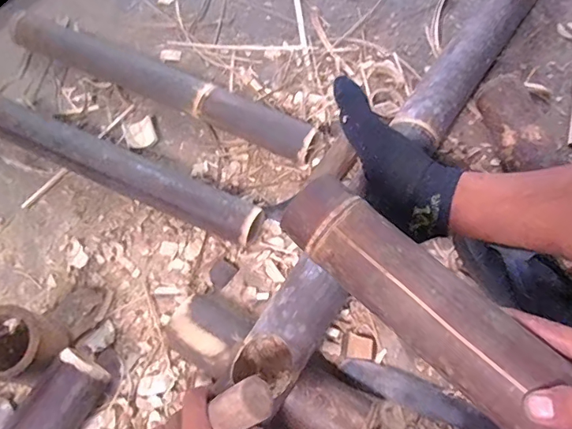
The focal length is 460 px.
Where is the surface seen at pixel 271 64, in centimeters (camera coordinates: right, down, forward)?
(-2.8, -28.1, 85.4)

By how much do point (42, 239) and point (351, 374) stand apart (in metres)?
0.501

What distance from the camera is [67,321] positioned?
0.641 m

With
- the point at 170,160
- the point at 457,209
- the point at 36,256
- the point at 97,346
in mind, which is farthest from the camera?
the point at 170,160

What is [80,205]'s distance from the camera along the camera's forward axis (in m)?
0.727

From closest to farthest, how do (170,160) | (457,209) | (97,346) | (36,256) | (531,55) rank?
(457,209) < (97,346) < (36,256) < (170,160) < (531,55)

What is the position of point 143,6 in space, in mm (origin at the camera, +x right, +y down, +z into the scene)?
(-284, -415, 914)

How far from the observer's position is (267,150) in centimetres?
76.4

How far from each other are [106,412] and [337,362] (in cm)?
30.0

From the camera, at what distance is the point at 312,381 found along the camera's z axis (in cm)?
55.8

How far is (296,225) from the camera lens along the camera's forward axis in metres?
0.396

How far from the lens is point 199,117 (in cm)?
75.6

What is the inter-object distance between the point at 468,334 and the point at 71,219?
608 mm

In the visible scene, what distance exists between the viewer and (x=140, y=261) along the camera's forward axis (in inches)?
26.88

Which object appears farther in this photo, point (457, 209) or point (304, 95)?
point (304, 95)

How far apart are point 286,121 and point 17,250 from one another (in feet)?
1.508

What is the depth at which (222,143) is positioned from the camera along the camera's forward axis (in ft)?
2.534

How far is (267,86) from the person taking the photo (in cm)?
83.1

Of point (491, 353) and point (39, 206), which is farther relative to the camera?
point (39, 206)

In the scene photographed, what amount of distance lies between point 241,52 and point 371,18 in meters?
0.264

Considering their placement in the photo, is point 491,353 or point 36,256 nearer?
point 491,353

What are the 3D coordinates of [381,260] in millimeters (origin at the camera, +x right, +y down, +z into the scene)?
(75, 36, 361)

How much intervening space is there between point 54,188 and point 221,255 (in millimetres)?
306
